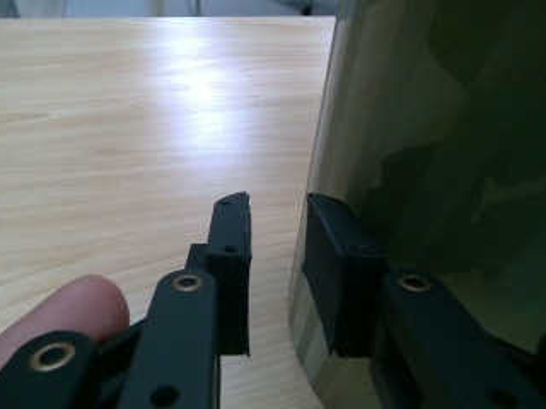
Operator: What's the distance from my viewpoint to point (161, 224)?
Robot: approx. 223 mm
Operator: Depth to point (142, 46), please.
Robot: approx. 378 mm
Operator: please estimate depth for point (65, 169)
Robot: approx. 242 mm
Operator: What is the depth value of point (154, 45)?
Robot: approx. 383 mm
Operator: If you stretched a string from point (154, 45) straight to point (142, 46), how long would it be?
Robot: approx. 13 mm
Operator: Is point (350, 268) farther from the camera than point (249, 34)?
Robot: no
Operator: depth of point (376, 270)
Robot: approx. 77 mm
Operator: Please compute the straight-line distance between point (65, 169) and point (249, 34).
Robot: approx. 283 mm
